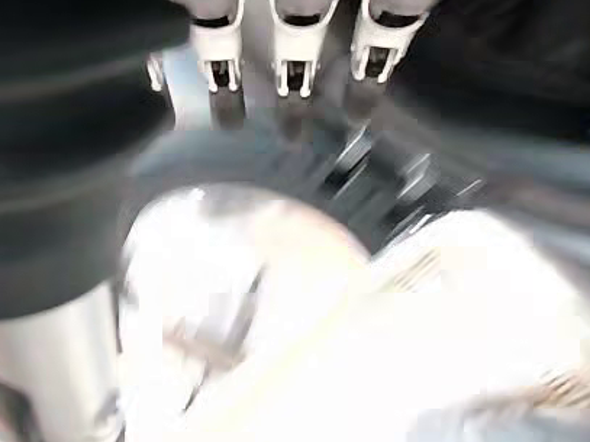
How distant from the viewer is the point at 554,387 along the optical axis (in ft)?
1.022

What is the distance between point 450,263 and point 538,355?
3.14 inches

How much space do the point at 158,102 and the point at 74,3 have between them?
1.8cm

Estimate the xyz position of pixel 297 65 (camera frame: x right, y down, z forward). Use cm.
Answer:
(0.0, -5.3, 16.1)

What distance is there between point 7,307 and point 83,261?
0.012 metres

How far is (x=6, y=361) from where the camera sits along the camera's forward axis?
0.211 ft

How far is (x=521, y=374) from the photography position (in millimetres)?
319

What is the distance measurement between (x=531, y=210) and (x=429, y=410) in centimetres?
15.1

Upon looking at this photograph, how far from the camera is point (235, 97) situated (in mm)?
166

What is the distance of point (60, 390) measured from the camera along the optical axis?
0.230ft

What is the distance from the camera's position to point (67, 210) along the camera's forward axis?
0.058 metres

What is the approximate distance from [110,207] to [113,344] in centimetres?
2.8

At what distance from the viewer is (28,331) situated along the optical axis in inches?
2.49

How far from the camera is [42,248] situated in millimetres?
59

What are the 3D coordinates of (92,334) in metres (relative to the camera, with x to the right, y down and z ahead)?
(-0.033, 0.018, 0.070)

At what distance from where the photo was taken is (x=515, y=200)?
334 millimetres

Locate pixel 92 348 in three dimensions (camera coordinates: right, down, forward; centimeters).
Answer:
(-3.4, 2.1, 7.1)
